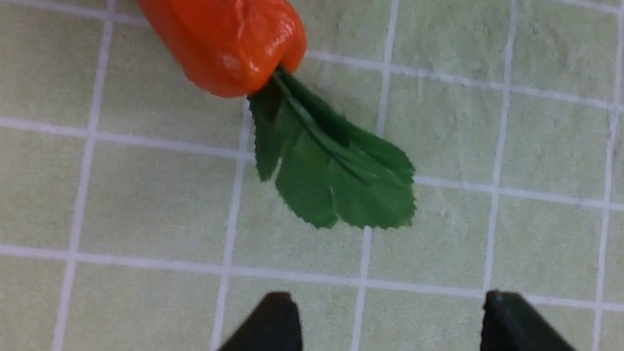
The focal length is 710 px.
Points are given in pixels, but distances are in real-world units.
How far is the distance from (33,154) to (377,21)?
0.124m

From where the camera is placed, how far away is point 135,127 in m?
0.240

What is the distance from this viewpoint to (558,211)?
0.269 metres

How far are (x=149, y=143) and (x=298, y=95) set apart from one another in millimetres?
54

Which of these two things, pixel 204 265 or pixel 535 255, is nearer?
pixel 204 265

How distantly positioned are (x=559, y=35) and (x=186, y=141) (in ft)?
0.487

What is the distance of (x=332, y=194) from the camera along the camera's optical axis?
0.659 feet

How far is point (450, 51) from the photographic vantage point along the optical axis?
26.3cm

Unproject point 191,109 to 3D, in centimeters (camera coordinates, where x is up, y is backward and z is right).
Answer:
(2.2, -24.4, -4.0)

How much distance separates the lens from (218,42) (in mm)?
212

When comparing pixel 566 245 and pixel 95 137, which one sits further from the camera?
pixel 566 245

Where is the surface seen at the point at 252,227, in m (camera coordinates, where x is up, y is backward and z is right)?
(-0.018, -0.246, -0.020)

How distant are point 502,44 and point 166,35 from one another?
0.126 meters

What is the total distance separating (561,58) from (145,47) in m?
0.155

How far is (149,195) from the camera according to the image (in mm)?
240

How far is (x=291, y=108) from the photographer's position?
0.221 metres

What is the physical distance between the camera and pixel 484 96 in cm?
26.5

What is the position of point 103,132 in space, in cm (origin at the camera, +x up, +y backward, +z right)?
(1.4, -23.8, -6.7)

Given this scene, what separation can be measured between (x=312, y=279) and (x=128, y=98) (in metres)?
0.086

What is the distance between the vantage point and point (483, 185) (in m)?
0.263

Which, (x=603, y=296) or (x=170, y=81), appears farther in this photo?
(x=603, y=296)
